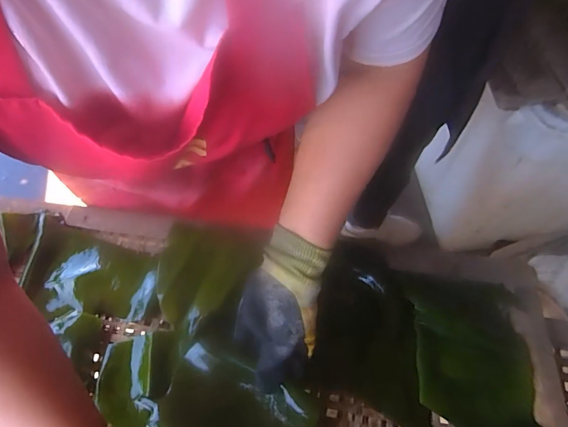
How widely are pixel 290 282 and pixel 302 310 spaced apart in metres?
0.03

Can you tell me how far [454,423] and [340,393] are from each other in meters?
0.12

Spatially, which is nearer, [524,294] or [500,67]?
[524,294]

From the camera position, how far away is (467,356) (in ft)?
1.60

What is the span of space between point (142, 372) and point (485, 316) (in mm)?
422

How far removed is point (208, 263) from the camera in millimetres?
529

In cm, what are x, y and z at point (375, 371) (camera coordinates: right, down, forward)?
(10.8, 19.3, 49.5)

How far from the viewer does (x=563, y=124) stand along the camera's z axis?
0.71m

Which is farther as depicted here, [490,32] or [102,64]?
[490,32]

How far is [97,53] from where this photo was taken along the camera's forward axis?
207 millimetres

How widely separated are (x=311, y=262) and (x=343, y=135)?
12.3 centimetres

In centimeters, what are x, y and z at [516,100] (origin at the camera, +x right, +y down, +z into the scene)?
(37.8, -18.4, 71.4)

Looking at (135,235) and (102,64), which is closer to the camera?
(102,64)

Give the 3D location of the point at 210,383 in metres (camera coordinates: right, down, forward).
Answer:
(-0.088, 0.198, 0.452)

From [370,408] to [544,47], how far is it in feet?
2.06

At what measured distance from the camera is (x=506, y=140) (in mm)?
889

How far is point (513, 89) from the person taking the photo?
71.7 cm

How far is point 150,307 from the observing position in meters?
0.50

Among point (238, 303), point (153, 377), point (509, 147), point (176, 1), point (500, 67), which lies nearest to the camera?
point (176, 1)

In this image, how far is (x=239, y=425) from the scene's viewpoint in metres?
0.43

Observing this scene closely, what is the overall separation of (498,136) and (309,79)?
0.78 meters

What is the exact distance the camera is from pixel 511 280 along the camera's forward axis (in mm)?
556

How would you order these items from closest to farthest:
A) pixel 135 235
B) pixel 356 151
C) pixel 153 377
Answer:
1. pixel 356 151
2. pixel 153 377
3. pixel 135 235
